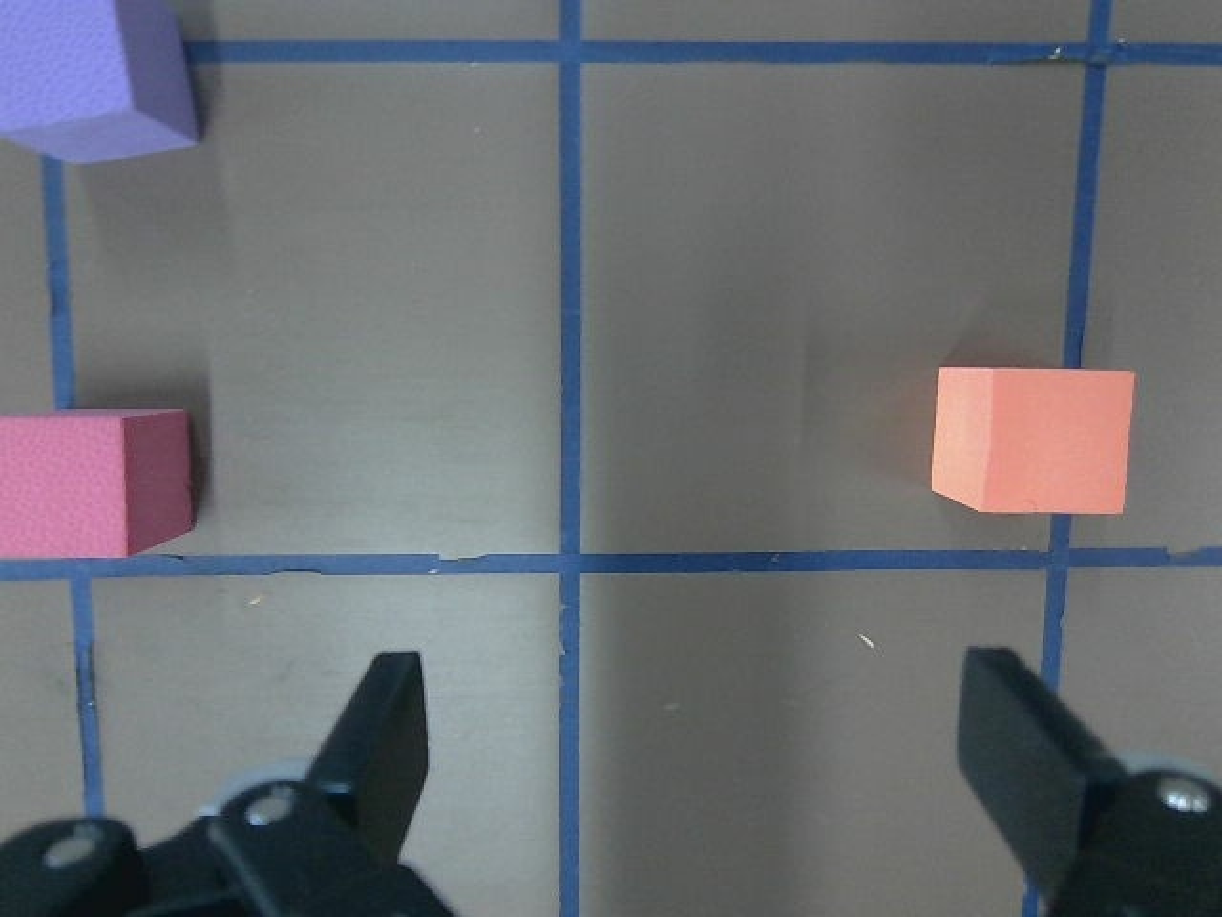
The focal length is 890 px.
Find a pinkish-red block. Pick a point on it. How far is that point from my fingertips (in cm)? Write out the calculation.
Where the fingertips would meet: at (691, 672), depth ≈ 15.9 cm
Pinkish-red block: at (96, 482), depth ≈ 36.7 cm
Forward = object depth - fingertip depth = 36.7 - 15.9 = 20.8 cm
Right of the fingertips ≈ -23.0 cm
Down from the fingertips ≈ -2.7 cm
Straight-line distance = √(forward² + right² + down²) = √(20.8² + (-23.0)² + (-2.7)²) = 31.1 cm
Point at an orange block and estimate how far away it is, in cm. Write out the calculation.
Pixel: (1028, 440)
Edges: (1030, 511), (1036, 370)
Size in pixels = √((1036 - 1030)² + (511 - 370)²) = 141 px
Physical size ≈ 5.9 cm
Depth = focal length × physical size / size in pixels = 890 × 5.9 / 141 = 37.2 cm
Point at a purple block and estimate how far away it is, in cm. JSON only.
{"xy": [96, 90], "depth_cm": 34.5}
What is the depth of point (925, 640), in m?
0.44
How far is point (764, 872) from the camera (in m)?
0.46
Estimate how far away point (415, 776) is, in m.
0.14
